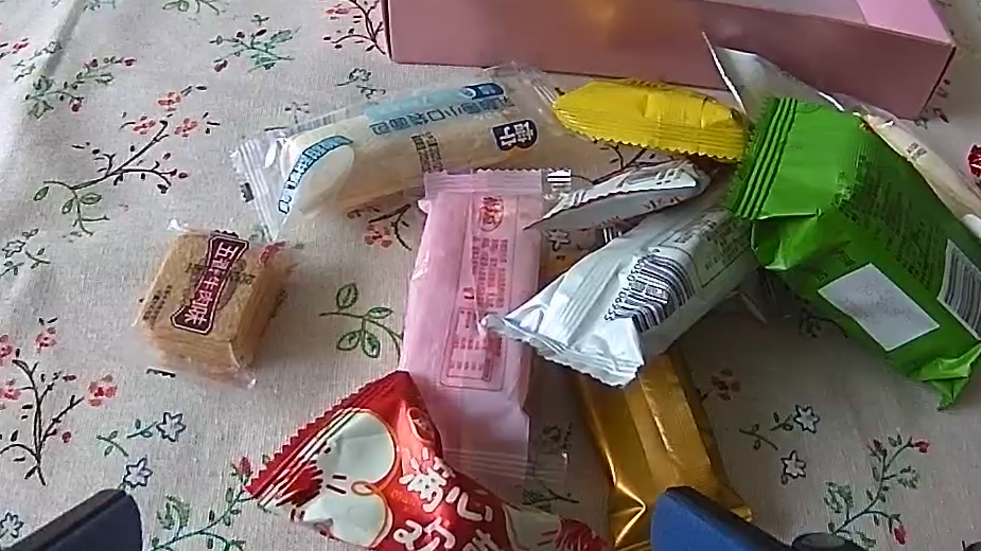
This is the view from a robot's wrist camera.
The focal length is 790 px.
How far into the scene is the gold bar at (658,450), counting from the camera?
Close to 8.2 inches.
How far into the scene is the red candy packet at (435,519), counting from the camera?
Close to 7.3 inches.
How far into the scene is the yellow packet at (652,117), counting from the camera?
Close to 8.7 inches.
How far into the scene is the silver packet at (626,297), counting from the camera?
Close to 7.5 inches.
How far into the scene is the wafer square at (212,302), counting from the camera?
Close to 9.2 inches.
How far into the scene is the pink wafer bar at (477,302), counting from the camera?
Close to 8.6 inches.
